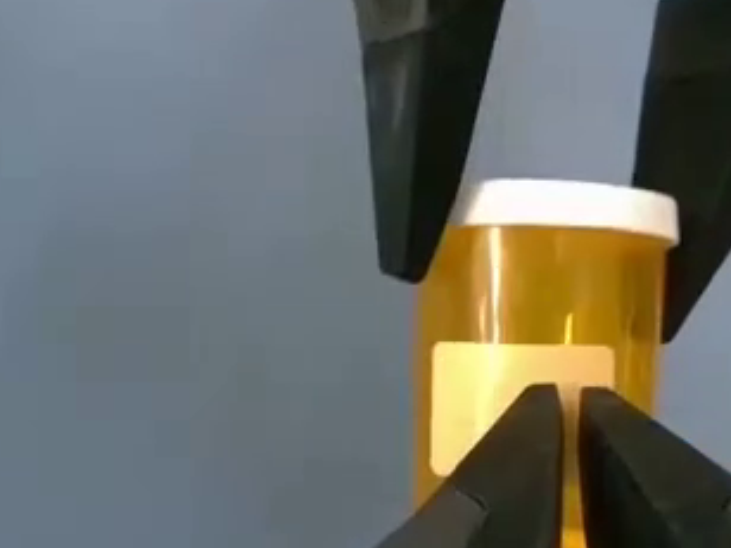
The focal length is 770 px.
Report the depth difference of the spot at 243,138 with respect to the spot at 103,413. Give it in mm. About 57 millimetres.
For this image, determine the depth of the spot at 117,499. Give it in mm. About 213 millimetres.
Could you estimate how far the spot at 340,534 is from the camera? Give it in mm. About 213 millimetres.
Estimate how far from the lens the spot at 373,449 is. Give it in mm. About 227 millimetres.
